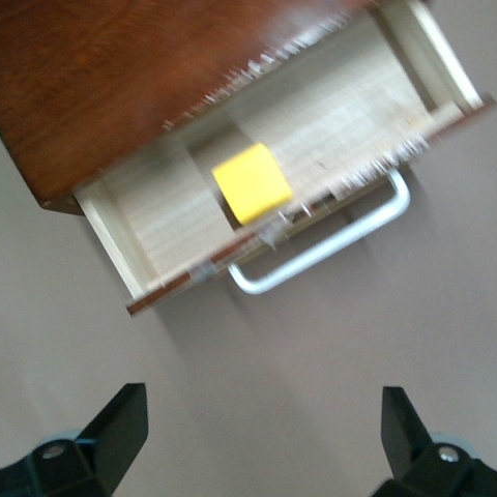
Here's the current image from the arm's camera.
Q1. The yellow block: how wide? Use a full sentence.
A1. Width-wise, the yellow block comes in at 0.051 m.

